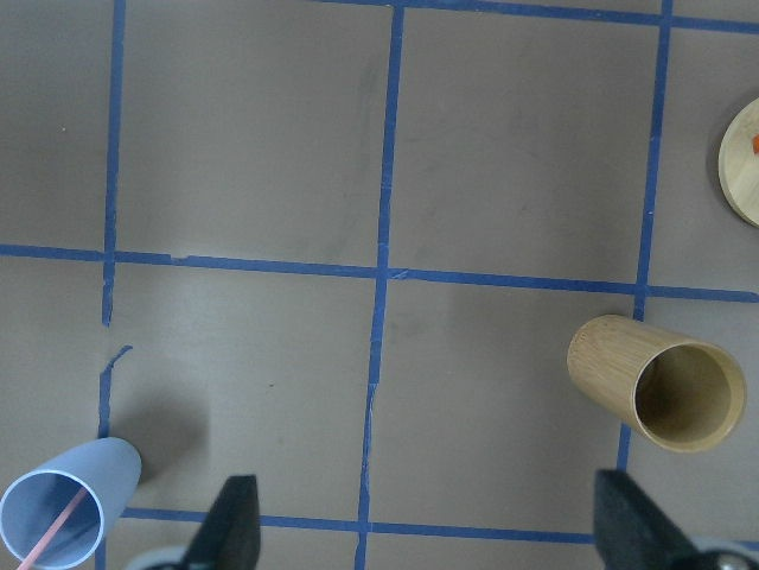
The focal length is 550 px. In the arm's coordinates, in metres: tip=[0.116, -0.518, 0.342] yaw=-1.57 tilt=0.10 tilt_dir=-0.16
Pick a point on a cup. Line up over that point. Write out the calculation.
Cup: pixel (63, 499)
Going straight down, the gripper lands at: (390, 342)
Error right in the image ≈ -0.288 m
Error up in the image ≈ -0.128 m
Image right, in the arm's axes = (cos(yaw), sin(yaw)) = (cos(-1.57), sin(-1.57)) = (0.001, -1.000)
Image up, in the arm's axes = (-sin(yaw), cos(yaw)) = (1.000, 0.001)
Move = error right × image right + error up × image up = -0.288 × (0.001, -1.000) + (-0.128) × (1.000, 0.001) = (-0.128, 0.288) m
Target = tip + move = (0.116, -0.518) + (-0.128, 0.288) = (-0.012, -0.230) m
Distance to move = √((-0.128)² + 0.288²) = 0.315 m
Lined up already (within 0.02 m)? 0.315 ≥ 0.02, so no
